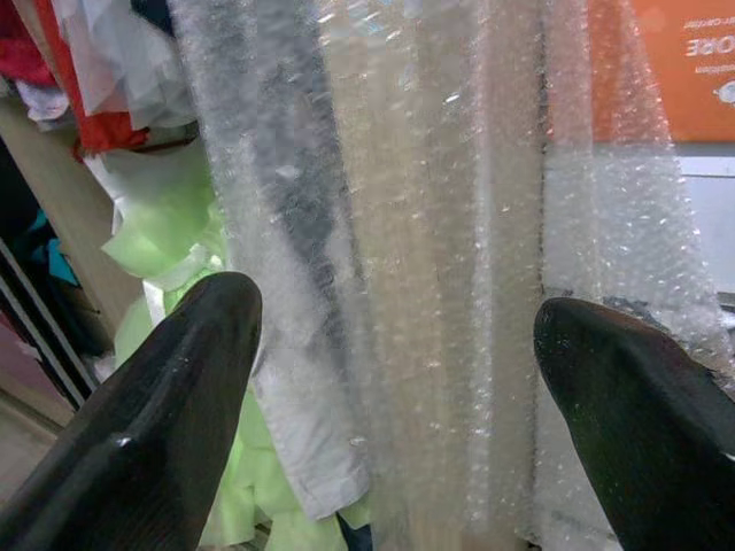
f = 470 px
Prompt: In this picture, how far from the camera is the point at [637, 79]? Report lengths in centimetres.
Response: 34.3

Prompt: What is the distance between the point at [637, 79] and the point at [620, 344], measured point to point? Report lengths in centimetres.
Response: 34.8

Prompt: How far into the scene is the point at [605, 204], counting from the camera? Report lengths in centimetres.
Response: 37.4

Prompt: How far is the point at [221, 424] to the point at [48, 257]? Report lengths in centimetres.
Response: 94.9

Prompt: So how far away from us is the point at [140, 432] in this picture? Report lengths in centimetres.
Response: 5.6

Prompt: Give me the direct distance from the point at [605, 204] to the point at [140, 432]. Report lengths in centimetres.
Response: 39.0

Prompt: Less than 5 centimetres from the camera: is that where the point at [221, 424] is?
Response: no

Prompt: How far is the point at [579, 332] from me, looking through this camera? Report lengths in centimetres.
Response: 8.6

